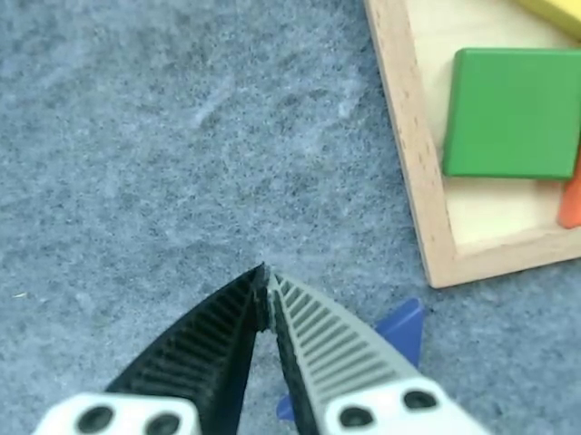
As the crow flies, the square wooden tray seen at (x=405, y=154) to the green square seen at (x=512, y=114) is 1.2 inches.
As the crow flies, the surface at (x=362, y=80) to the surface at (x=251, y=386) is 4.5 inches.
As the crow flies, the surface at (x=402, y=19) to the surface at (x=118, y=114) is 3.6 inches.
As the crow flies, the surface at (x=296, y=244) to the surface at (x=410, y=285) is 1.6 inches.
The square wooden tray seen at (x=405, y=154) lies at roughly 4.8 inches from the camera.
